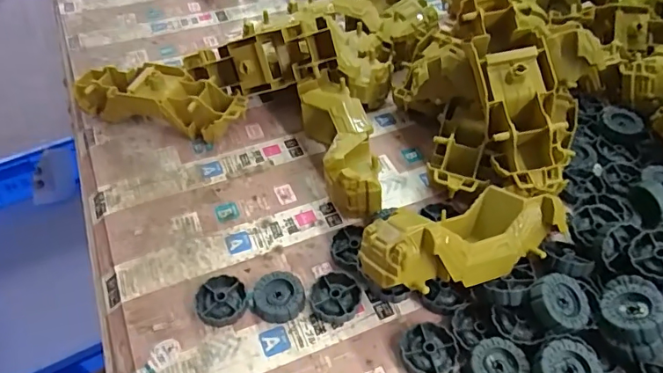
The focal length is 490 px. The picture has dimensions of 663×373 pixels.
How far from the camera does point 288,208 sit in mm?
447

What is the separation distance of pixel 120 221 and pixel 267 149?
6.07 inches

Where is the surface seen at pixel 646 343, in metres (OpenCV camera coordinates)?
(0.203, 0.101, 0.319)

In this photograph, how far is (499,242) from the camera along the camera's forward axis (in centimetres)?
36.0

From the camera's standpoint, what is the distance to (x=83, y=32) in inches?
25.42

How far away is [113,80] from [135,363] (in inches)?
11.87

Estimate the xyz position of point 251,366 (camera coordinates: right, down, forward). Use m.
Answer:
(-0.057, 0.127, 0.348)

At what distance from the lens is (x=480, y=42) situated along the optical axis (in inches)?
16.53

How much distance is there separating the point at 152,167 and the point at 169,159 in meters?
0.017

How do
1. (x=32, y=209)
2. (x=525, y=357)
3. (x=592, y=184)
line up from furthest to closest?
(x=32, y=209), (x=592, y=184), (x=525, y=357)

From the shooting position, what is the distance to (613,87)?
0.539 metres

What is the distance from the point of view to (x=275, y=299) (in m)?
0.373

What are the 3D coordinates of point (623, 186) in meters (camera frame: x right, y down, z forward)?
(0.266, 0.000, 0.451)

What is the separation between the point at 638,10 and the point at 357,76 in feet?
1.115

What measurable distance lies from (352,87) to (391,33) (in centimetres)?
9.9

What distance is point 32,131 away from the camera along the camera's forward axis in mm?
1641

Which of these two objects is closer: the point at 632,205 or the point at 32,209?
the point at 632,205

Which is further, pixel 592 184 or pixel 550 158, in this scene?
pixel 592 184

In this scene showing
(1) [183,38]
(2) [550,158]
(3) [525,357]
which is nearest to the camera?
(3) [525,357]

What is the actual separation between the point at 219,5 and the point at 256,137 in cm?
31.5

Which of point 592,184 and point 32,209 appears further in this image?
point 32,209

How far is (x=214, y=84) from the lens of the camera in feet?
1.669

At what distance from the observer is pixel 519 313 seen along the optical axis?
13.56 inches
